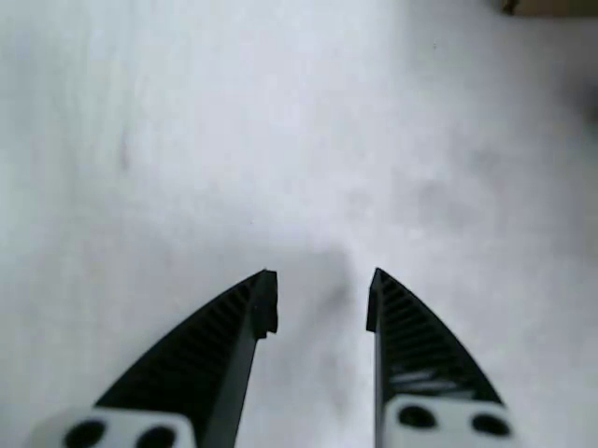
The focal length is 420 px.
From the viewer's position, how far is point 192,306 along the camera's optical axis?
0.136 m

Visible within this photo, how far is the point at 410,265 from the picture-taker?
0.133 m

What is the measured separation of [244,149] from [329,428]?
0.092m

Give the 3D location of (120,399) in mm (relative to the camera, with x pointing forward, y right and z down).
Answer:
(81, -34, 33)

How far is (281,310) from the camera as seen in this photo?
0.440ft

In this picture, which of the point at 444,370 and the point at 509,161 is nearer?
the point at 444,370

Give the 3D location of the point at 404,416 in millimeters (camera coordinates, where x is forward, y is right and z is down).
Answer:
(75, 19, 34)

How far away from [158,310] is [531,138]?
131 millimetres

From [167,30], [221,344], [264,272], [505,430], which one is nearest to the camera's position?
[505,430]

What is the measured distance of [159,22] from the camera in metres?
0.144

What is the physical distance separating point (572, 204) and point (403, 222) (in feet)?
0.172

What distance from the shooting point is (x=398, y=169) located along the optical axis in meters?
0.136

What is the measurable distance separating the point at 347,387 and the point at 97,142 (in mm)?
114

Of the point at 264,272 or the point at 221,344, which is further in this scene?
the point at 264,272

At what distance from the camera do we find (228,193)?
0.453ft

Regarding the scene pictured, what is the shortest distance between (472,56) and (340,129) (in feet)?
0.159

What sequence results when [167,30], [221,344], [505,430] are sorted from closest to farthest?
1. [505,430]
2. [221,344]
3. [167,30]

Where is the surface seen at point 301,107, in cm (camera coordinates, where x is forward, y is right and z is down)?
(13.9, 0.1, -3.9)

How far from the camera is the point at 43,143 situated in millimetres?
143

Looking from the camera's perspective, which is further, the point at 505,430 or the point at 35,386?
the point at 35,386

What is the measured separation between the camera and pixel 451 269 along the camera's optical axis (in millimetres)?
132

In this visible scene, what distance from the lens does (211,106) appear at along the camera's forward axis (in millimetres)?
141
